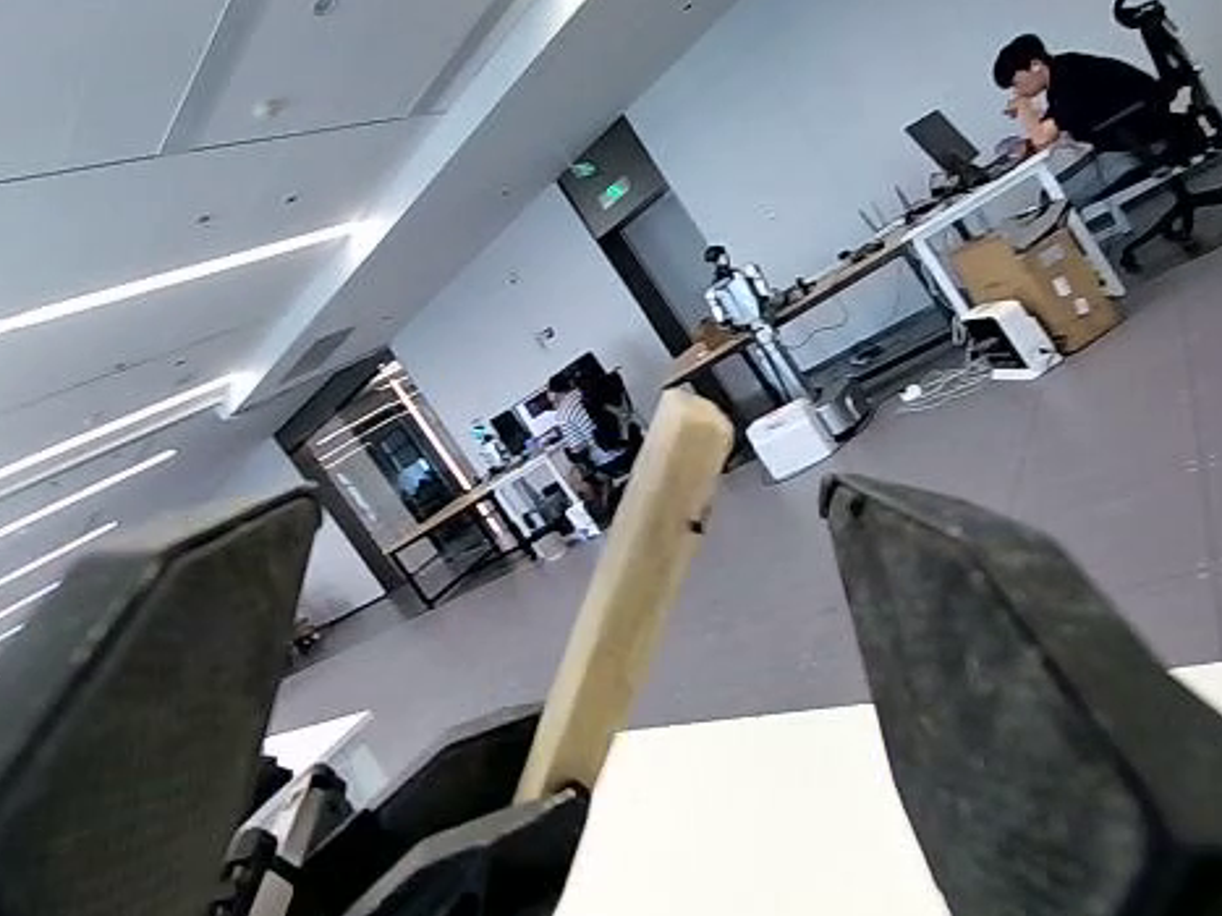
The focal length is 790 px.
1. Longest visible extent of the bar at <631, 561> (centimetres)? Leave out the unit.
9.9
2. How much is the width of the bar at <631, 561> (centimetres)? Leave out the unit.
1.9
